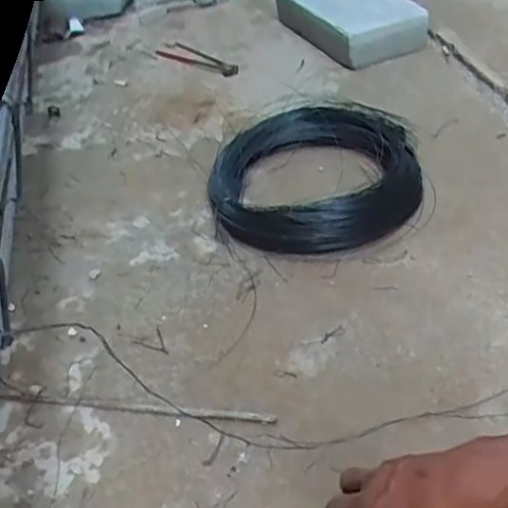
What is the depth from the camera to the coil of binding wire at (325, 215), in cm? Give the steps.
Edges: (207, 183), (422, 182)
Physical span across the line of sight ≈ 32.0 cm
Span in the image = √((422 - 207)² + (183 - 182)²) = 215 px
Focal length ≈ 620 px
Depth = focal length × physical span / span in the image = 620 × 32.0 / 215 = 92.3 cm
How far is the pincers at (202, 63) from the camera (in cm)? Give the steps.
Edges: (156, 49), (237, 74)
Physical span across the line of sight ≈ 17.4 cm
Span in the image = √((237 - 156)² + (74 - 49)²) = 85 px
Depth = focal length × physical span / span in the image = 620 × 17.4 / 85 = 126.9 cm
